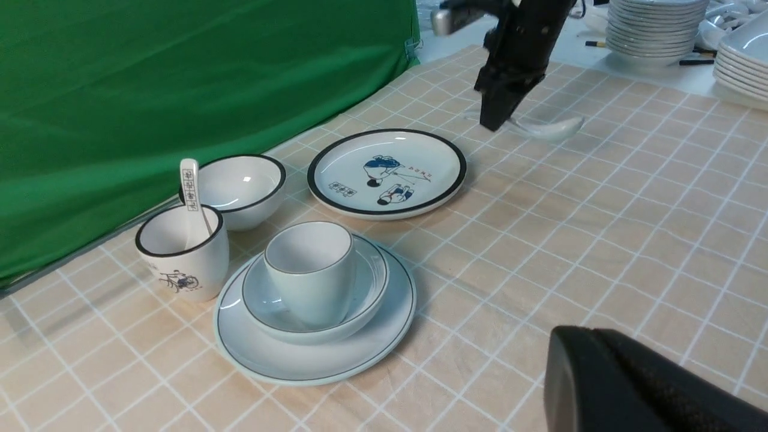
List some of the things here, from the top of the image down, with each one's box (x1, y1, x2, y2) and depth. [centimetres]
- stack of white plates: [606, 0, 709, 67], 81.5 cm
- white spoon: [582, 7, 608, 35], 102.0 cm
- stack of white plates: [713, 11, 768, 102], 73.0 cm
- white spoon: [696, 20, 727, 50], 89.8 cm
- white plate with black rim: [307, 129, 467, 221], 66.3 cm
- white bowl with black rim: [198, 155, 286, 232], 61.7 cm
- white spoon: [180, 158, 212, 249], 51.6 cm
- white cup with black rim: [135, 205, 229, 302], 47.8 cm
- white cup with black rim: [264, 221, 356, 330], 45.0 cm
- white bowl with black rim: [242, 235, 391, 346], 46.3 cm
- white plate with black rim: [213, 249, 416, 386], 44.3 cm

